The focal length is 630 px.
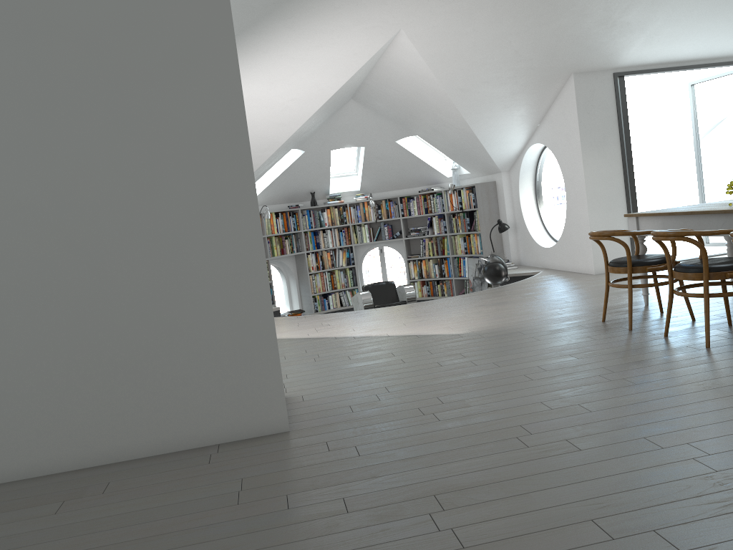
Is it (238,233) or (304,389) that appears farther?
(304,389)

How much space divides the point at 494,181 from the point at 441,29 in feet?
13.5

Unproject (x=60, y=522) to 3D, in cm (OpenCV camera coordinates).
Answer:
(-123, 107, 256)

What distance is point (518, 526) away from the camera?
2.07m

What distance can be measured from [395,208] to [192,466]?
8.82m

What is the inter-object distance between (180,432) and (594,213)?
6.03 m

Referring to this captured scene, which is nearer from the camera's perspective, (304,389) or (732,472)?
(732,472)

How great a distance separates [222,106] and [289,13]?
3.01 m

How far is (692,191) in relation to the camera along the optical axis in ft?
34.4

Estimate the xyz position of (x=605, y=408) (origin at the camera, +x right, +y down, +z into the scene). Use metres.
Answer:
(1.15, 0.73, 3.06)

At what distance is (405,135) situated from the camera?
33.4ft

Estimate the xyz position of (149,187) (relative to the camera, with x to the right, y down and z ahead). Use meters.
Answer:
(-1.08, -0.34, 3.16)

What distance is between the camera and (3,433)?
3091 millimetres

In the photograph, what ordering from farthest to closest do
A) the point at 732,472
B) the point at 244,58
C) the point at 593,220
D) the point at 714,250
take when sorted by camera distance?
1. the point at 714,250
2. the point at 593,220
3. the point at 244,58
4. the point at 732,472

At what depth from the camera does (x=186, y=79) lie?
317 centimetres

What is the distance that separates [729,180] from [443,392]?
26659 millimetres

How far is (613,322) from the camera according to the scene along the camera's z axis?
4939mm

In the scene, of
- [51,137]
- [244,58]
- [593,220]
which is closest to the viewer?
[51,137]

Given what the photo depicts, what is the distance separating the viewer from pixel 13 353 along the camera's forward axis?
10.1 ft

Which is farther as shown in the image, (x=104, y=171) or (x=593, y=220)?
(x=593, y=220)

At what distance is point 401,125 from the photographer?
9850 mm

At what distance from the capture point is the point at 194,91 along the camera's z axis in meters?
3.18

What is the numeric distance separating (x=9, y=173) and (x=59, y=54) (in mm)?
621
